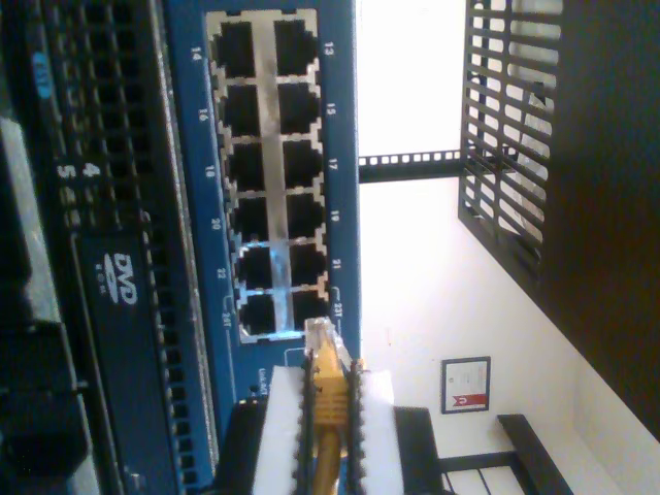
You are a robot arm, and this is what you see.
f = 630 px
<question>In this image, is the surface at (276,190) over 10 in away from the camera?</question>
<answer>no</answer>
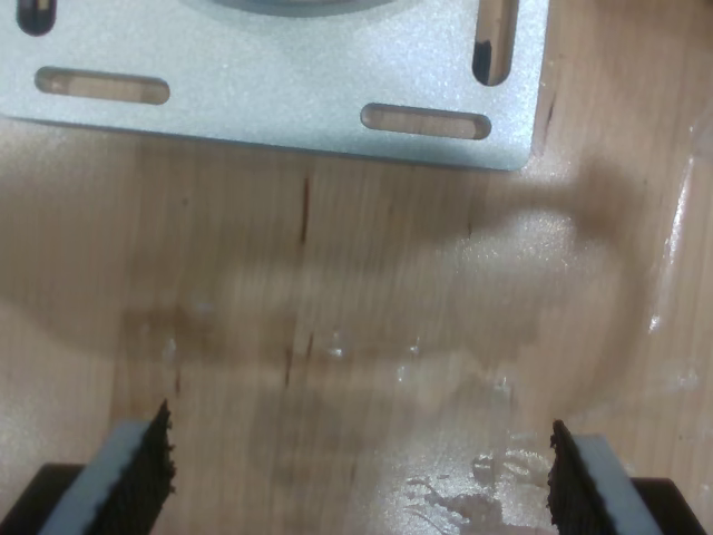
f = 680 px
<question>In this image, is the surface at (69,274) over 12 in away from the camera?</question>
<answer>no</answer>
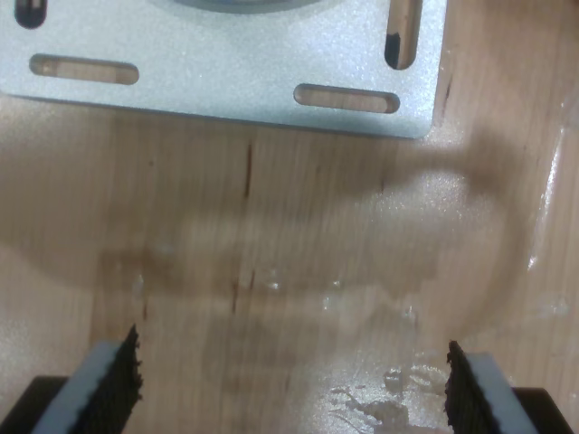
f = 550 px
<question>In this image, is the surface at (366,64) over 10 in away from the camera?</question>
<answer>no</answer>
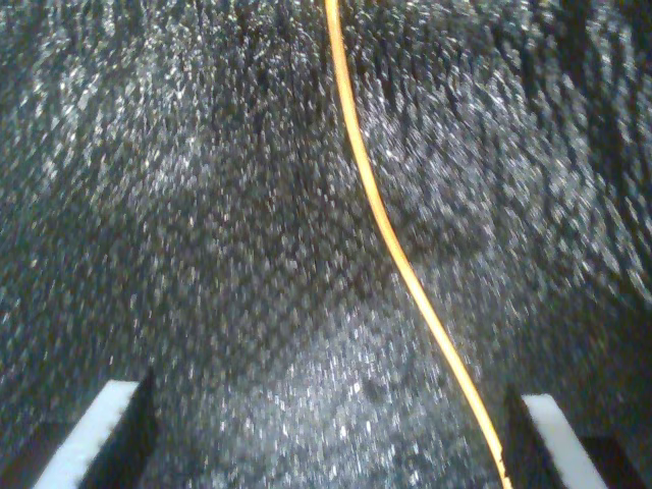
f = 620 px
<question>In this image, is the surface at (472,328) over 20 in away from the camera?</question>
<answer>no</answer>
